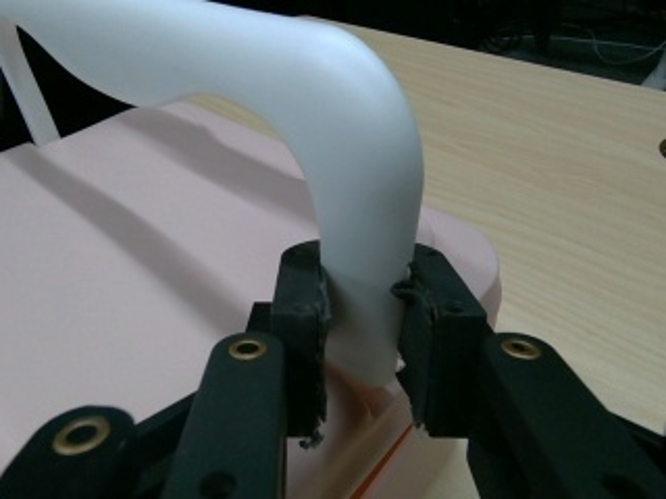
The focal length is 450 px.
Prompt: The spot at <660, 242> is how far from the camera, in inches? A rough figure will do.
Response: From where the picture was taken, the spot at <660, 242> is about 13 in away.

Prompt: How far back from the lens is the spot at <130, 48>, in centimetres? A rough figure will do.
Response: The spot at <130, 48> is at a depth of 9 cm.

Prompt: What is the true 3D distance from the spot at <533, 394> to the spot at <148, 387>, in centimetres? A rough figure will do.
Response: The distance separating the spot at <533, 394> and the spot at <148, 387> is roughly 8 cm.

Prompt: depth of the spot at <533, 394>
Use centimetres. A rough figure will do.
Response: From the lens, the spot at <533, 394> is about 6 cm away.

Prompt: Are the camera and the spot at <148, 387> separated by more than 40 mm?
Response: yes

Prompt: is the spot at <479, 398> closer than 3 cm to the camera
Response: no

